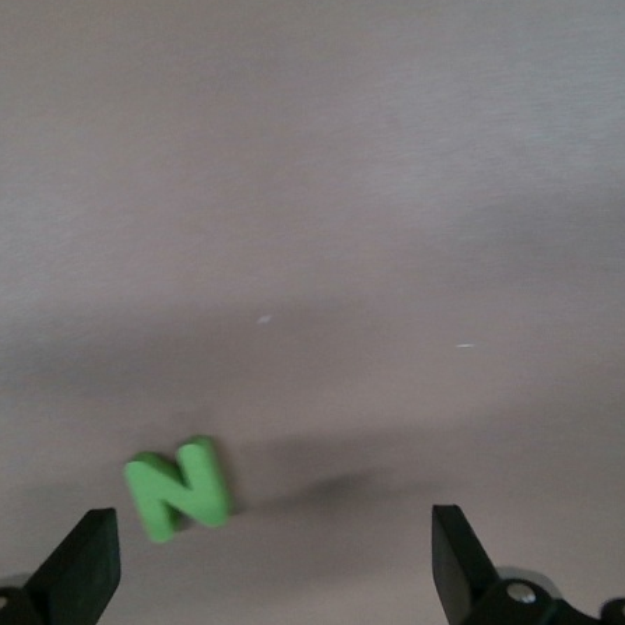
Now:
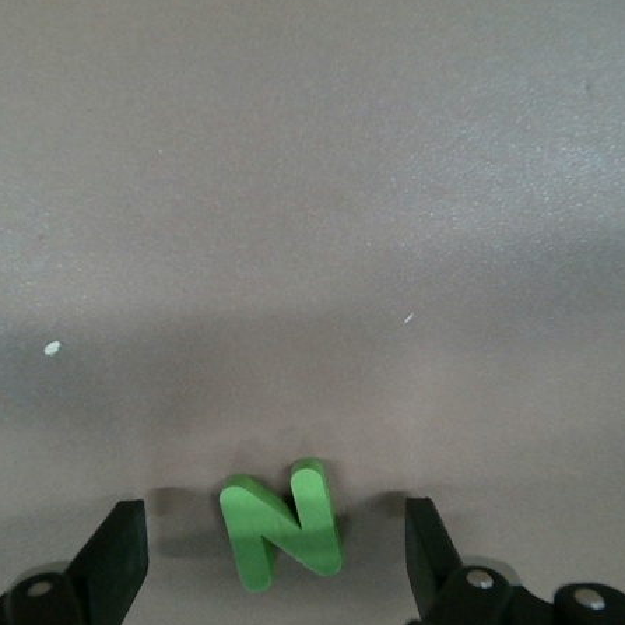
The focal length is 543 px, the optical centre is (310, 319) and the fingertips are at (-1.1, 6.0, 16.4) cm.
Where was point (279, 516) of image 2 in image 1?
[173, 482]
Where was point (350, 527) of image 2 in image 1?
[236, 487]
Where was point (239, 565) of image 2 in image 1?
[146, 523]
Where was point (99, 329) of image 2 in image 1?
[24, 344]
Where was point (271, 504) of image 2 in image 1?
[167, 473]
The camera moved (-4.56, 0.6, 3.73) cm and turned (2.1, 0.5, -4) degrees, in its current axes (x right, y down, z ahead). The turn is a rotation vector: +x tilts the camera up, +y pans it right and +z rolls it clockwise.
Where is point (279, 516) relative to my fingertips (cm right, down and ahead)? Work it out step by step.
In image 1: (173, 482)
Lens distortion: small
With the camera's turn undone = (173, 482) rotated by (-2.1, -0.5, 4) degrees = (154, 494)
Parallax in x = 154 - 279 = -125 px
Pixels from centre = 154 - 310 = -156 px
Depth = (focal length * move right - pixels from centre * move ahead) / parallax = (543 * (-4.56) - (-156) * 3.73) / (-125) = (-2476.08 - (-581.88)) / (-125) = -1894.2 / (-125) = 15.2 cm
Right of the camera = (x - centre x) * depth / focal length = (279 - 310) * 15.2 / 543 = -0.9 cm
Down from the camera = (y - centre y) * depth / focal length = (516 - 319) * 15.2 / 543 = 5.5 cm
From the fingertips = (right, down, depth) - fingertips = (-0.9, 5.5, 15.2) - (-1.1, 6.0, 16.4) = (0.2, -0.5, -1.2) cm
Between the fingers? yes
